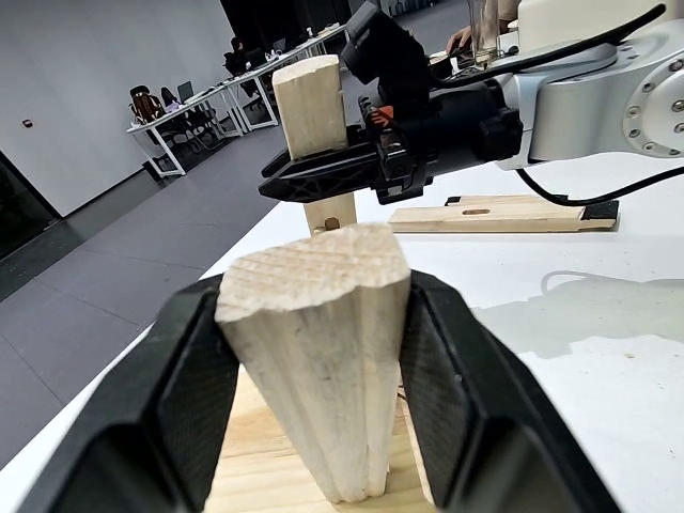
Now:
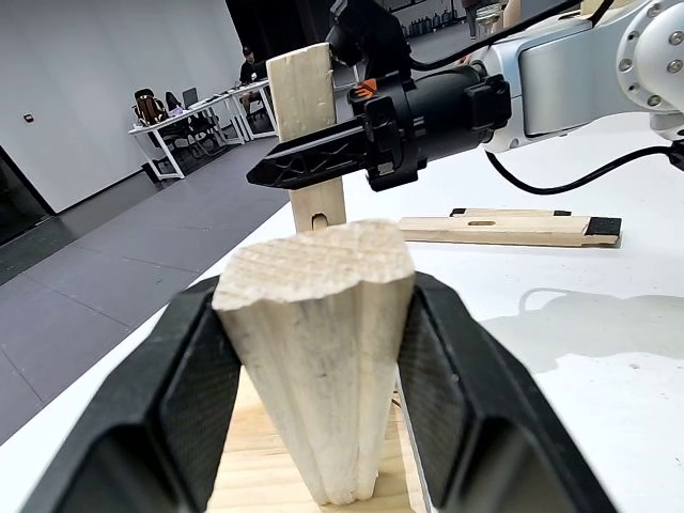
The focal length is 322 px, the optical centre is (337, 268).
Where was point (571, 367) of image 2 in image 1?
[565, 358]
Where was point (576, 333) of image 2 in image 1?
[572, 323]
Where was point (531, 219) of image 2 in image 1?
[526, 205]
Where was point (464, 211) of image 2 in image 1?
[458, 199]
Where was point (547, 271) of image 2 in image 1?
[543, 259]
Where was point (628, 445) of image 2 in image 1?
[623, 437]
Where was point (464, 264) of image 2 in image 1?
[459, 255]
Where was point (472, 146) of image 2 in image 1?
moved
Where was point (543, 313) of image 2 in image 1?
[538, 303]
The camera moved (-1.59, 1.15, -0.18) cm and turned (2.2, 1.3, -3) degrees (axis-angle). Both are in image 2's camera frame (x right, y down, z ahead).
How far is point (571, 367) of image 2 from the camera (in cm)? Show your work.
Match in image 1: (565, 358)
Lens distortion: small
Corrected for the turn = (565, 358) rotated by (-2.2, -1.3, 3) degrees = (552, 382)
Parallax in x = 552 - 571 = -19 px
Pixels from centre = 552 - 337 = 215 px
Depth = (focal length × move right - pixels from centre × move ahead) / parallax = (322 × (-1.59) - 215 × (-0.18)) / (-19) = (-511.98 - (-38.7)) / (-19) = -473.28 / (-19) = 24.9 cm
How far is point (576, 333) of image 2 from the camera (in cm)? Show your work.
Match in image 1: (572, 323)
Lens distortion: small
Corrected for the turn = (572, 323) rotated by (-2.2, -1.3, 3) degrees = (559, 347)
Parallax in x = 559 - 576 = -17 px
Pixels from centre = 559 - 337 = 222 px
Depth = (focal length × move right - pixels from centre × move ahead) / parallax = (322 × (-1.59) - 222 × (-0.18)) / (-17) = (-511.98 - (-39.96)) / (-17) = -472.02 / (-17) = 27.8 cm
